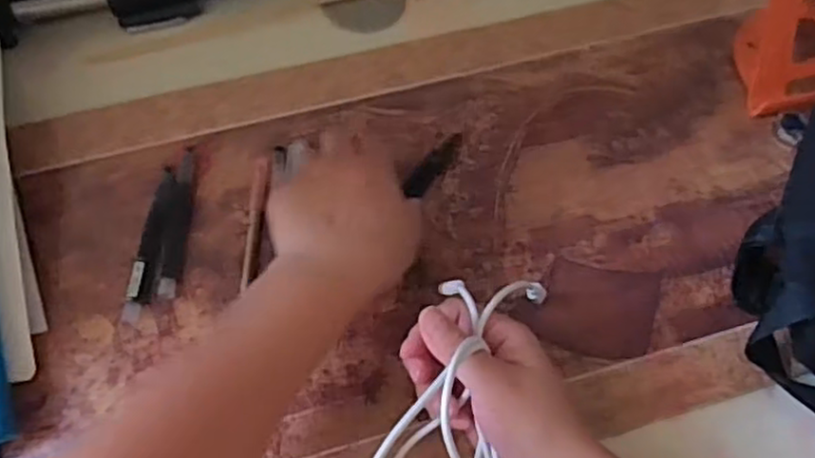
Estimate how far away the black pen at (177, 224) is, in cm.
47.8
